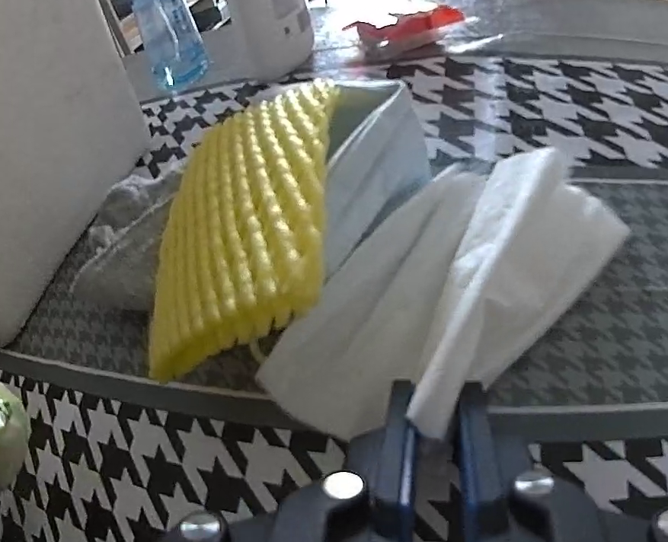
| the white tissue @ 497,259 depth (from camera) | 12 centimeters |
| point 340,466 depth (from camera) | 13 centimeters |
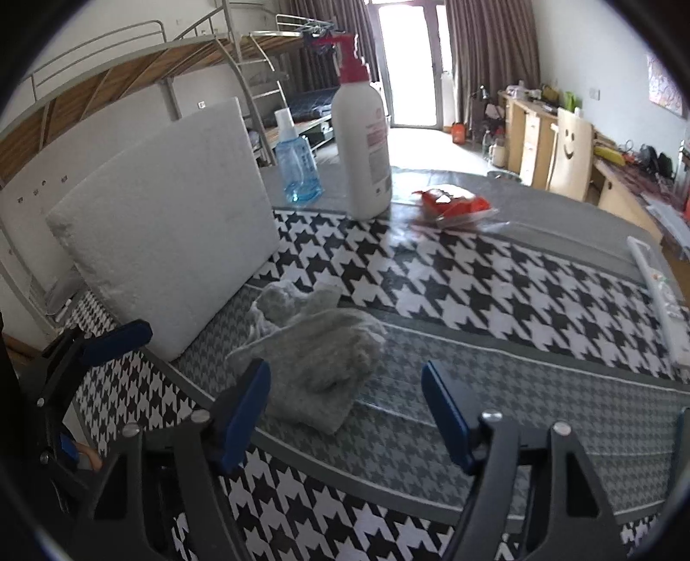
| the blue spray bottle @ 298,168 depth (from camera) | 31 centimeters |
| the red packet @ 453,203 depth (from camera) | 24 centimeters |
